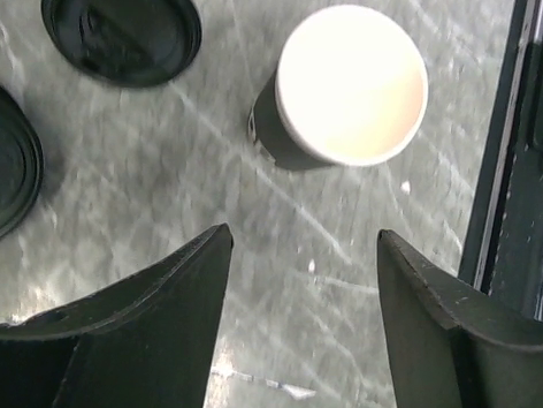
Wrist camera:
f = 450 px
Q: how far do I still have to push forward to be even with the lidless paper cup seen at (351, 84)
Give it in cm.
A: 12.0cm
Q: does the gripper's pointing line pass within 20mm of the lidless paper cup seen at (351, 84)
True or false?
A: False
